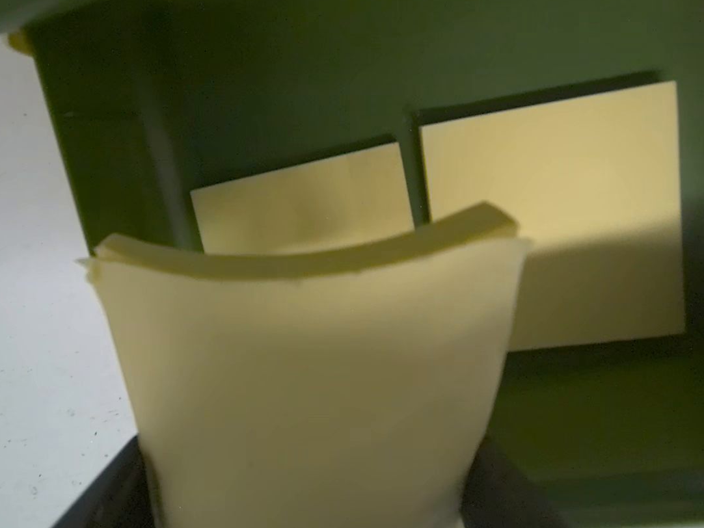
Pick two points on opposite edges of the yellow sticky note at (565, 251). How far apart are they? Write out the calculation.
Actual span ≈ 8.0 cm
Edge pixels: (547, 103), (577, 343)
Span in pixels = √((577 - 547)² + (343 - 103)²) = 242 px
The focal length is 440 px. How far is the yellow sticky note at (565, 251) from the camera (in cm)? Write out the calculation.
Distance from the camera = focal length × actual span / span in pixels = 440 × 8.0 / 242 = 14.5 cm
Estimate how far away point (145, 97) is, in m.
0.158
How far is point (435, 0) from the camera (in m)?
0.145
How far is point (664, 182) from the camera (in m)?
0.145
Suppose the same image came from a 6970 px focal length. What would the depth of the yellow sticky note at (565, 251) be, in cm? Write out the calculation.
Distance from the camera = focal length × actual span / span in pixels = 6970 × 8.0 / 242 = 230.4 cm
